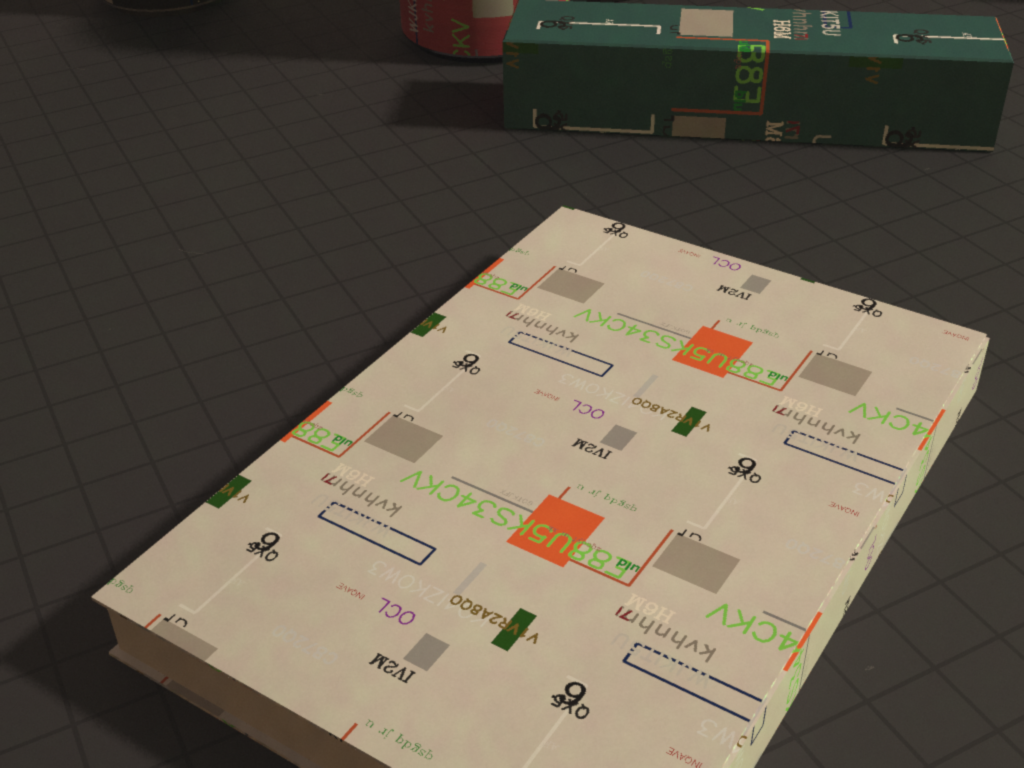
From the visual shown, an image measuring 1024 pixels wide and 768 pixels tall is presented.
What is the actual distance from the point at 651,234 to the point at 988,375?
107 mm

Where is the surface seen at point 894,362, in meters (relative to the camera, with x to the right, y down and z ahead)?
(0.102, -0.006, 0.344)

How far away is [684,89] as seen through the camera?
1.568 feet

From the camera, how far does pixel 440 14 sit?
1.756 ft

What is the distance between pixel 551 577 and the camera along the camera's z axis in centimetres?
28.5

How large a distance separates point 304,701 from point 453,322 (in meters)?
0.134

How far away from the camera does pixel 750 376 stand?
34.1cm

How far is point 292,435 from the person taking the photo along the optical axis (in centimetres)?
32.5

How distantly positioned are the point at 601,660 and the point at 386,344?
151 mm

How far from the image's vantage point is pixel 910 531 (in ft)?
1.054

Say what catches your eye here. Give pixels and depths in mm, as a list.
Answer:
- box [756, 74]: 470 mm

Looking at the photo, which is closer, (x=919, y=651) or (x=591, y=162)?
(x=919, y=651)

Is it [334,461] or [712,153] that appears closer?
[334,461]

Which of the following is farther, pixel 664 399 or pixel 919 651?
pixel 664 399

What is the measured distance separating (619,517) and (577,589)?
2.5 centimetres

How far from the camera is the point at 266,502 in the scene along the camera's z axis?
306 mm

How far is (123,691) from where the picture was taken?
28.6cm

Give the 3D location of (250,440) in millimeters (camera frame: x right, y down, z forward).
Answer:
(-72, 15, 354)
